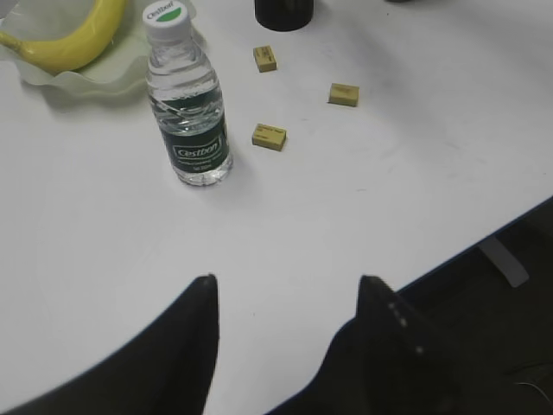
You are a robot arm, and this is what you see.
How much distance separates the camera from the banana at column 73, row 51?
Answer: 19.2 inches.
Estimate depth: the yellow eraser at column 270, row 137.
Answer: 17.2 inches.
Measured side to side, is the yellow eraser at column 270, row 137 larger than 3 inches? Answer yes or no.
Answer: No.
